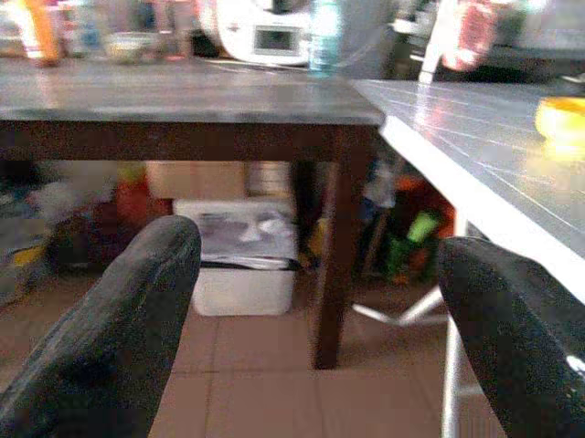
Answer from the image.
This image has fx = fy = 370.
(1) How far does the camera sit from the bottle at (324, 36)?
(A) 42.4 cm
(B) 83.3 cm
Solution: B
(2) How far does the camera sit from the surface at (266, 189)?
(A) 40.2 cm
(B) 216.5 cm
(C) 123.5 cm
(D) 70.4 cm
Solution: C
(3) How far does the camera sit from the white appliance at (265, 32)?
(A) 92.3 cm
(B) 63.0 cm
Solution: A
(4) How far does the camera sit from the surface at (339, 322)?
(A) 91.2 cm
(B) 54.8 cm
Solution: A
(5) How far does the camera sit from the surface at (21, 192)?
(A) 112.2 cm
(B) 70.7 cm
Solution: A
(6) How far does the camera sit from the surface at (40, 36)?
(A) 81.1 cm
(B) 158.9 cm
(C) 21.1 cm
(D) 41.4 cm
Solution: A
